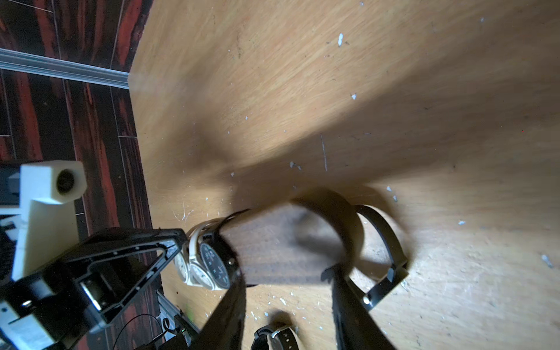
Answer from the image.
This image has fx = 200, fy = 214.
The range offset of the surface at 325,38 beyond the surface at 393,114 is 2.8 cm.
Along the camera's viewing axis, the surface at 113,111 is 68.9 cm out.
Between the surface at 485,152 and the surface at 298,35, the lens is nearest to the surface at 485,152.
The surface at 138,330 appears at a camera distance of 67.0 cm.
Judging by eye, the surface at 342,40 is 15.6 cm from the camera.
